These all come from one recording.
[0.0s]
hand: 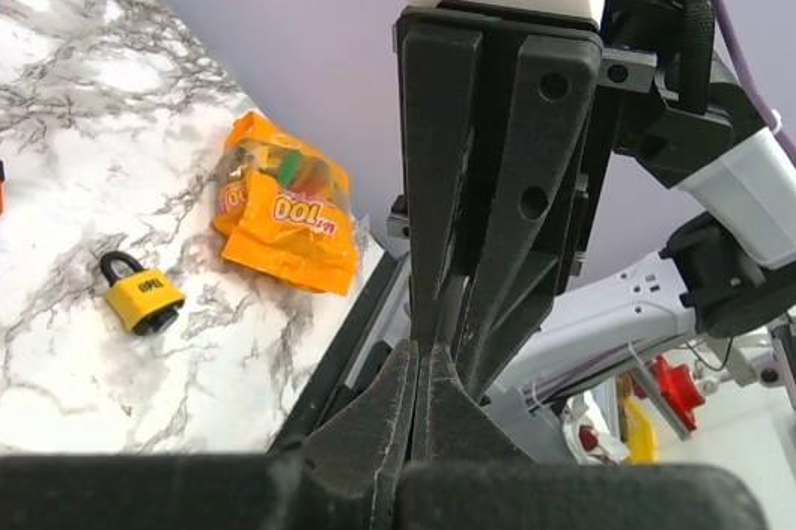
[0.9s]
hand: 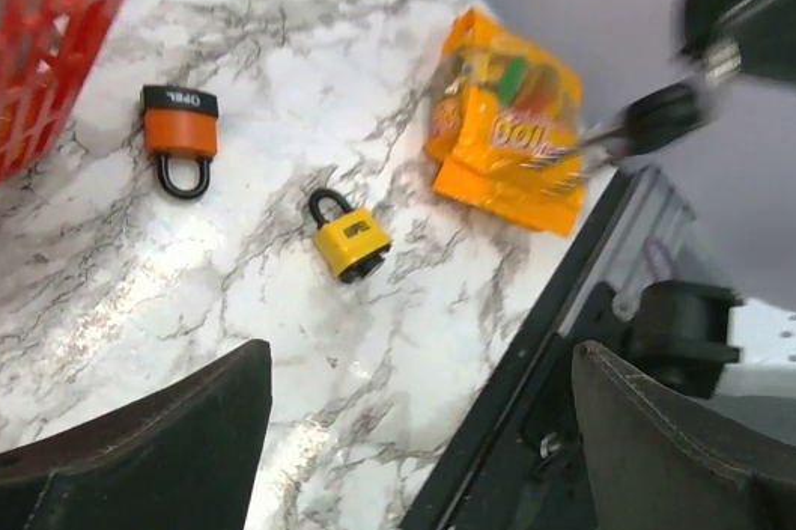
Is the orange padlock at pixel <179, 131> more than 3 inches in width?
no
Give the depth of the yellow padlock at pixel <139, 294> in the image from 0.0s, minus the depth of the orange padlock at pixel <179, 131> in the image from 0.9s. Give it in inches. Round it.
3 inches
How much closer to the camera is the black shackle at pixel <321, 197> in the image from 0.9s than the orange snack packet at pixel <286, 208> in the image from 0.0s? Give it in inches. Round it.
6 inches
